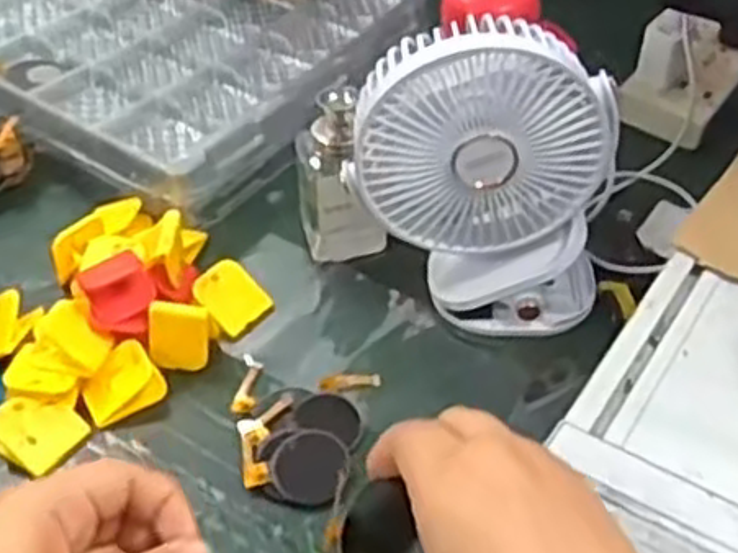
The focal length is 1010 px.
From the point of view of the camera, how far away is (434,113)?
55.9cm

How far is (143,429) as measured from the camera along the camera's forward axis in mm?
613

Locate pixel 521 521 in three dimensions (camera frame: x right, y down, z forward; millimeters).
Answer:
(47, 74, 311)

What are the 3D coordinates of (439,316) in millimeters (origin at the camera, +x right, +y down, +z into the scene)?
(47, 26, 670)

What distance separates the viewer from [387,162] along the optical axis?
1.898ft

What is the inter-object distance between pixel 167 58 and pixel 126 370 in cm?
30.3

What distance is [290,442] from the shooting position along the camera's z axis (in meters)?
0.583

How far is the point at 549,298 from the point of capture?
26.05 inches

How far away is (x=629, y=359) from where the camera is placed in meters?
0.445

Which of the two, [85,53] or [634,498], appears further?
[85,53]

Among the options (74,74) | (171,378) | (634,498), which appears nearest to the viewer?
(634,498)

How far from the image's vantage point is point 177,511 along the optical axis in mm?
399

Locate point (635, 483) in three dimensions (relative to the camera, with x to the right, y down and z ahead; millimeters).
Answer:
(105, 81, 394)

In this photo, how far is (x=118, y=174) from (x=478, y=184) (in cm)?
28.1

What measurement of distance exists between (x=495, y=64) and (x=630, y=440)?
224 millimetres

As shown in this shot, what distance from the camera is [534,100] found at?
55.0cm

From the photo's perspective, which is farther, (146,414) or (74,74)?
(74,74)

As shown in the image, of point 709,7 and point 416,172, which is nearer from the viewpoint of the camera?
point 416,172

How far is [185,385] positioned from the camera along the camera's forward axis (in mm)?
633

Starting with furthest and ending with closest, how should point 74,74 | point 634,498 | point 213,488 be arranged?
point 74,74 → point 213,488 → point 634,498

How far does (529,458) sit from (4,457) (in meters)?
0.362

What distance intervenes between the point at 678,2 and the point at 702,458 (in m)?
0.394

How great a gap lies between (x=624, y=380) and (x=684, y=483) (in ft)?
0.187
